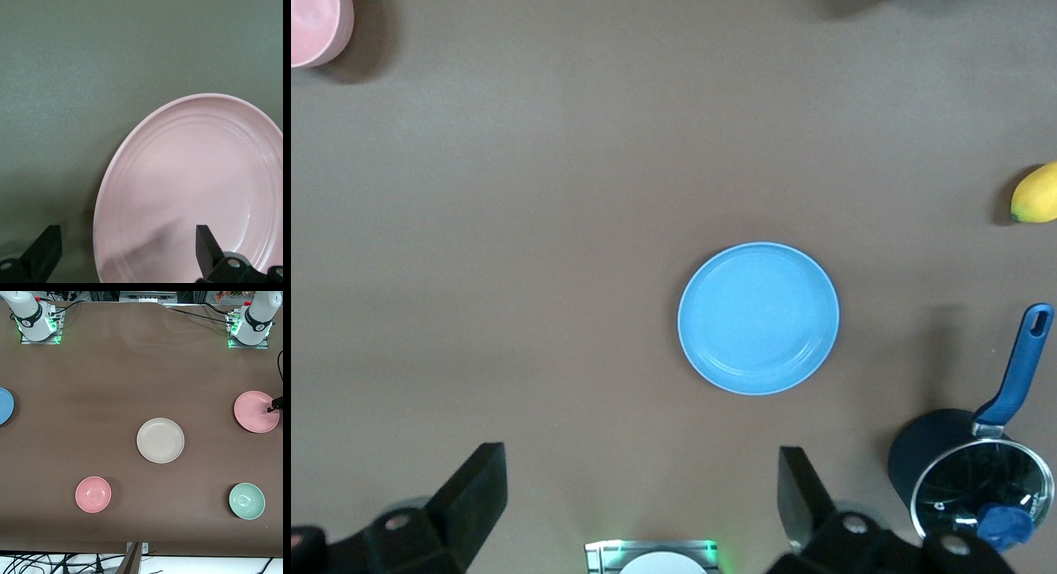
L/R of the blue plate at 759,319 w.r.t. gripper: Right.
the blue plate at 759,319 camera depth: 587 millimeters.
